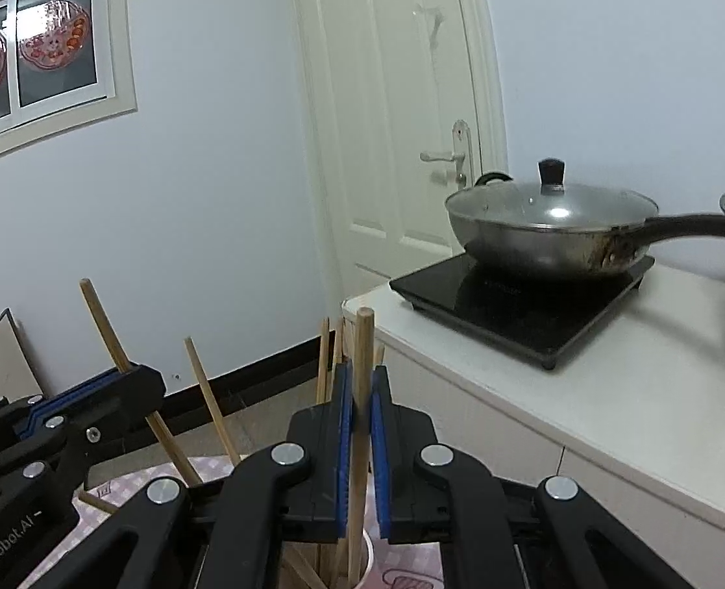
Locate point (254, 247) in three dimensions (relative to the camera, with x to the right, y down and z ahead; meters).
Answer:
(-0.442, -0.190, 1.602)

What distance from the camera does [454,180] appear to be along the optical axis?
98.3 cm

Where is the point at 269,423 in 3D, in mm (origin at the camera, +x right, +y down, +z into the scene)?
(-369, 520, 1523)

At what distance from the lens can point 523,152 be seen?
782 mm

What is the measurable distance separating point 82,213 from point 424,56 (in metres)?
1.270

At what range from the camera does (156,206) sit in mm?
1343

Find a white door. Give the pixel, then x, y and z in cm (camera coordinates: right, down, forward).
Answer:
(398, 81), at (10.5, -60.1, 102.1)

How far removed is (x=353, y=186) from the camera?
1.421m

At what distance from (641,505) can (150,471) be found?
524 mm

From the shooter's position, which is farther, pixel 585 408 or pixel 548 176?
pixel 548 176

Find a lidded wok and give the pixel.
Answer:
(554, 224)

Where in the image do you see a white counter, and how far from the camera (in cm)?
[651, 393], 32.6 cm

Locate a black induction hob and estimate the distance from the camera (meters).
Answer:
(522,302), 0.469 meters

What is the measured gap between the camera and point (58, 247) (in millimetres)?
1165

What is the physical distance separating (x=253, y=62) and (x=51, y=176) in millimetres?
901

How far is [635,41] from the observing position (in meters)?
0.468

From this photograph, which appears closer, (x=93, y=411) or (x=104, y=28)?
(x=93, y=411)

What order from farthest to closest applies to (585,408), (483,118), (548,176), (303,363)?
(303,363) > (483,118) > (548,176) > (585,408)

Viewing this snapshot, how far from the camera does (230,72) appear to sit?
1.332 metres

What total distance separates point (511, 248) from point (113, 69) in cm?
149.4

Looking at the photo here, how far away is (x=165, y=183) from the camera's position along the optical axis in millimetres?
1338
